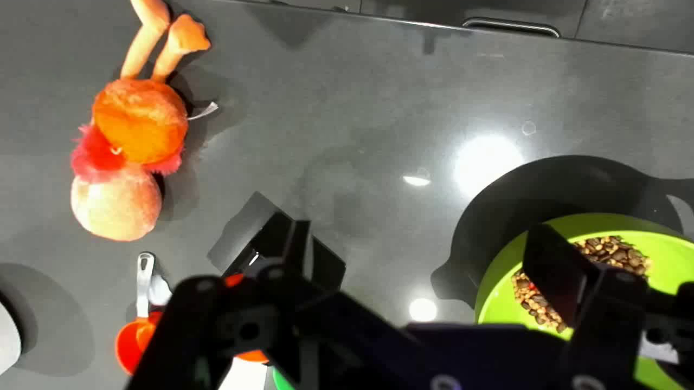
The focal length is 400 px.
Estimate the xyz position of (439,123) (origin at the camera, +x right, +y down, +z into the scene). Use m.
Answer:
(0.081, -0.065, 0.353)

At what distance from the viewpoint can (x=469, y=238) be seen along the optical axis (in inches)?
15.20

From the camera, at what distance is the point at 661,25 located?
100.4cm

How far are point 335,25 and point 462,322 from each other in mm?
320

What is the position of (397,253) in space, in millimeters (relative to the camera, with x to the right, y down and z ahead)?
(50, 58, 407)

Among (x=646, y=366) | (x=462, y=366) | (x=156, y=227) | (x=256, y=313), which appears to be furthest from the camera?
(x=156, y=227)

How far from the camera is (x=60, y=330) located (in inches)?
21.75

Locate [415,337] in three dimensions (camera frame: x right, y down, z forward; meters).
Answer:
(0.014, 0.031, 0.087)

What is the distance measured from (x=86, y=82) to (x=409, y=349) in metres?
0.456

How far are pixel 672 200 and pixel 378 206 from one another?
0.825 ft

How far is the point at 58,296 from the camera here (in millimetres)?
528

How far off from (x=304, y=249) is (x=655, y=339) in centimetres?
10.7

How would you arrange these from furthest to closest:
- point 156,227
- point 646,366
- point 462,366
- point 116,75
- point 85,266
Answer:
point 85,266 → point 156,227 → point 116,75 → point 646,366 → point 462,366

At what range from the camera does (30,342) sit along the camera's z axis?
1.880 ft

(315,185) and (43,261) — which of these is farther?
(43,261)

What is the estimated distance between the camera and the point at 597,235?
28.1 cm

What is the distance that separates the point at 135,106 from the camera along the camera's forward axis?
13.49 inches

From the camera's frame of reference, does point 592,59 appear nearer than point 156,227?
Yes

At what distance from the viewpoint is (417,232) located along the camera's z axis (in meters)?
0.394

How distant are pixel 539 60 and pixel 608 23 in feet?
3.086

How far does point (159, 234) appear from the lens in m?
0.459

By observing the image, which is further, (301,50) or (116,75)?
(116,75)

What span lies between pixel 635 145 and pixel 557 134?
61 millimetres
